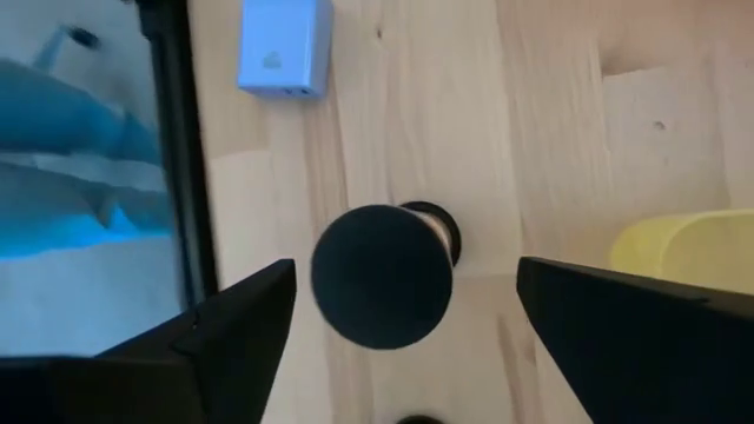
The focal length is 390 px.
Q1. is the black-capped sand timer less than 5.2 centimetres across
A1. Yes.

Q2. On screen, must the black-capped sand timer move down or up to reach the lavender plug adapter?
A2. up

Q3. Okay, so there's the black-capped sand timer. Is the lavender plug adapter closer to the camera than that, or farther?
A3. farther

